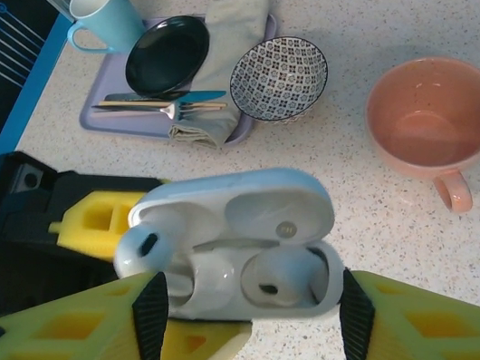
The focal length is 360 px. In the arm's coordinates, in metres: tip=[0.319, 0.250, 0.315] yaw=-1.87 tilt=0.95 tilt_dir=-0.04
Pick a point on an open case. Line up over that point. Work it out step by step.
Open case: pixel (254, 210)
Where the gripper would land: (263, 293)
Offset right in the picture ~ 0.002 m
Offset up in the picture ~ 0.020 m
Picture right, in the arm's axes = (cos(yaw), sin(yaw)) = (cos(-1.87), sin(-1.87)) = (-0.295, -0.956)
Picture up, in the arm's axes = (-sin(yaw), cos(yaw)) = (0.956, -0.295)
Move = offset right * picture right + offset up * picture up = 0.002 * (-0.295, -0.956) + 0.020 * (0.956, -0.295) = (0.019, -0.008) m
Goal = tip + move = (0.319, 0.250) + (0.019, -0.008) = (0.338, 0.242) m
Length of the move = sqrt(0.019**2 + (-0.008)**2) = 0.021 m
Already lined up (within 0.02 m)? 0.021 >= 0.02, so no
